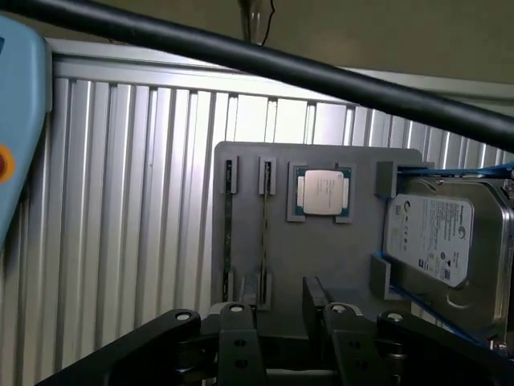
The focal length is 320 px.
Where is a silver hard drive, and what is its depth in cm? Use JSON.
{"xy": [448, 233], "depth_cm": 21.5}
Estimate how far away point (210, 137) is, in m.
0.318
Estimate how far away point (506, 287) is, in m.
0.172
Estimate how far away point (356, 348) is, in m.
0.083
